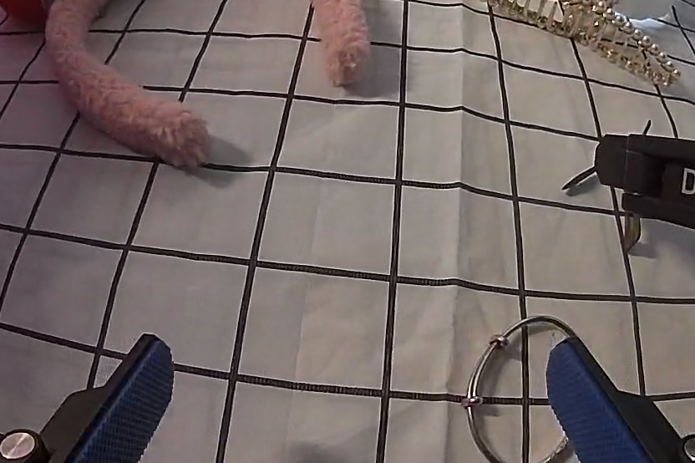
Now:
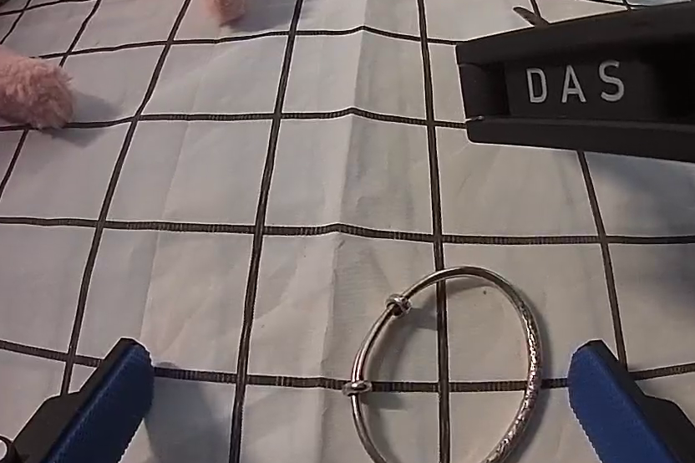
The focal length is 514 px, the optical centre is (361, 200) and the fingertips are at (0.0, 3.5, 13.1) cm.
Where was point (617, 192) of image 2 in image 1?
[647, 260]
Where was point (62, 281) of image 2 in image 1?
[220, 311]
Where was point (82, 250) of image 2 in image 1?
[237, 285]
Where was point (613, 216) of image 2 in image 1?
[642, 280]
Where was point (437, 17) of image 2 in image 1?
[515, 101]
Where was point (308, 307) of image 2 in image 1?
[435, 341]
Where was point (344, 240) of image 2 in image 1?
[460, 291]
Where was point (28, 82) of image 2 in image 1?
[177, 127]
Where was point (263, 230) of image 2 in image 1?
[396, 279]
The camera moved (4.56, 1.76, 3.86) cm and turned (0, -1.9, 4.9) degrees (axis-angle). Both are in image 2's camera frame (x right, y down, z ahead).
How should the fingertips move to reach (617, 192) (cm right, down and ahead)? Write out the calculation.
Same point in image 1: (647, 260)
Lens distortion: too large to triangulate
Depth by eye ≈ 14.1 cm
Right of the camera ≈ 7.7 cm
Down from the camera ≈ -0.2 cm
Offset = (right, down, depth) - fingertips = (7.7, -0.2, 14.1) - (0.0, 3.5, 13.1) = (7.7, -3.7, 1.0) cm
Between the fingers? no
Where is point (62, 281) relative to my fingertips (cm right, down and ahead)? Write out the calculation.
Same point in image 1: (220, 311)
Lens distortion: too large to triangulate
Depth by eye ≈ 12.4 cm
Right of the camera ≈ -8.3 cm
Down from the camera ≈ 2.2 cm
Offset = (right, down, depth) - fingertips = (-8.3, 2.2, 12.4) - (0.0, 3.5, 13.1) = (-8.3, -1.3, -0.7) cm
Between the fingers? no
